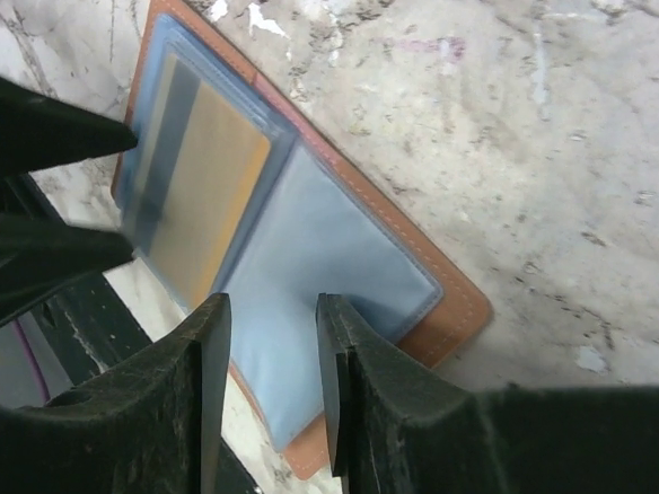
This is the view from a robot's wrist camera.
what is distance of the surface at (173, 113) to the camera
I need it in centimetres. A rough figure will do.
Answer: 18 centimetres.
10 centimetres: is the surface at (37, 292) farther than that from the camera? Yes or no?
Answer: yes
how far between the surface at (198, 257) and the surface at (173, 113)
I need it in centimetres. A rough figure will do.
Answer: Straight line: 6 centimetres.
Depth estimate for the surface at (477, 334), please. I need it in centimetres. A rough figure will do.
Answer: I'd estimate 13 centimetres.
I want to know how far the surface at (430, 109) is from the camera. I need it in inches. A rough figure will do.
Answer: Looks like 5 inches.
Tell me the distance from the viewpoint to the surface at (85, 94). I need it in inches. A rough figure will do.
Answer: 10 inches.
